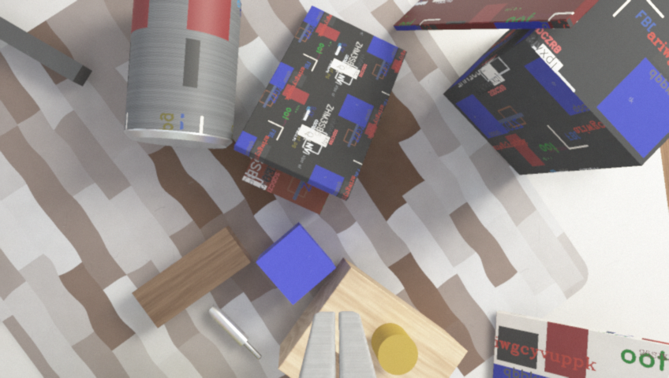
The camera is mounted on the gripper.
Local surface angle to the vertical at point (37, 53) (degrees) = 90
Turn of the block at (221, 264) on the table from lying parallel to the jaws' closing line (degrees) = 35
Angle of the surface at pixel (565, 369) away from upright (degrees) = 48
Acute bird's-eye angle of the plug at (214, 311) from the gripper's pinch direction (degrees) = 47
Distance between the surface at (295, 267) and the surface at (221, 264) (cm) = 6
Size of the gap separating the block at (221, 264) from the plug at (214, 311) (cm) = 1
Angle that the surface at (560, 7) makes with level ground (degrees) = 66
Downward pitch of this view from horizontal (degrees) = 85
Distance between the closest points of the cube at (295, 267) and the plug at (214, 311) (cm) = 5
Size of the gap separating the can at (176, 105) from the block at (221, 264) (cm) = 6
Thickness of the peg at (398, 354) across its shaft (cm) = 3
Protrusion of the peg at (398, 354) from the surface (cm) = 3
